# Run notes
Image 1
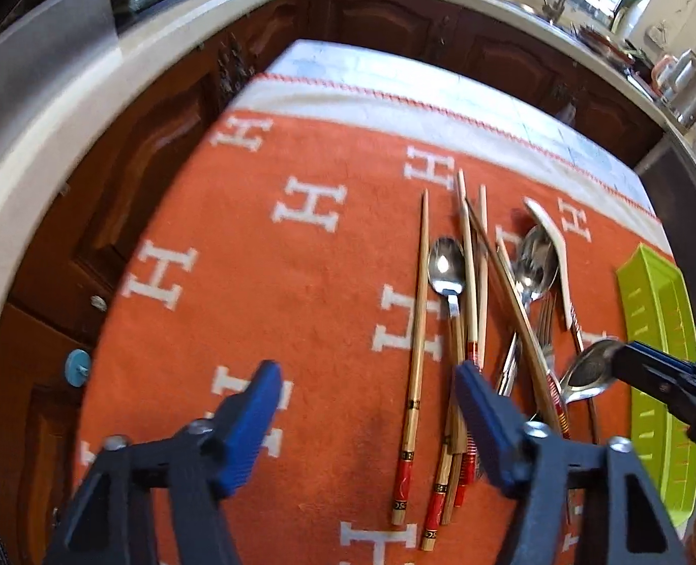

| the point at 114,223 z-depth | 24.7 cm |
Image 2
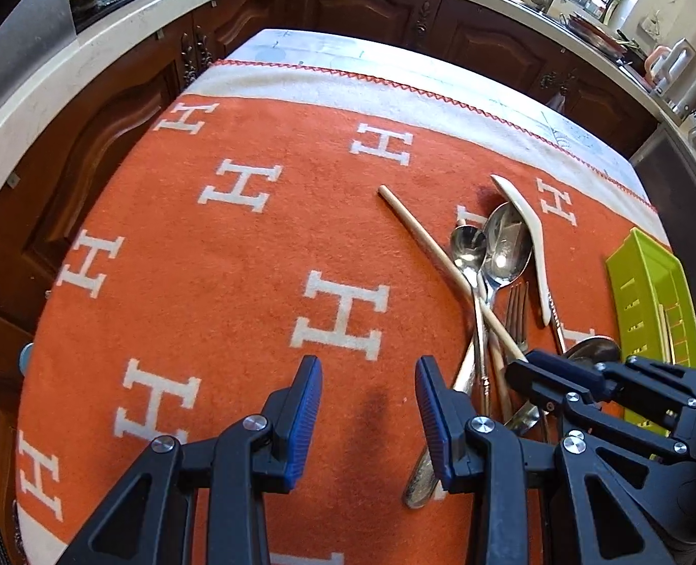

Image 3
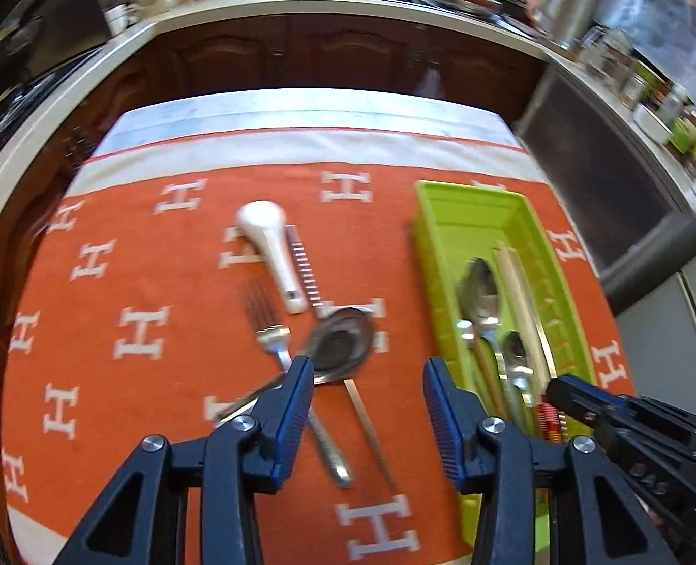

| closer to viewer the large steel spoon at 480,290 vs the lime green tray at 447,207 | The large steel spoon |
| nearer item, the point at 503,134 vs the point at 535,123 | The point at 503,134 |
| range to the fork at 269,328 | 22.4 cm |
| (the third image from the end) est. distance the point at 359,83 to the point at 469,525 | 43.4 cm |
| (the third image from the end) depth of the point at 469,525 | 14.2 cm |
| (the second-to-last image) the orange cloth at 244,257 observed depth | 17.4 cm |
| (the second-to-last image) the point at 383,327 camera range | 16.8 cm |
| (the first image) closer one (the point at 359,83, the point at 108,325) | The point at 108,325 |
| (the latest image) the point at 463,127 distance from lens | 41.3 cm |
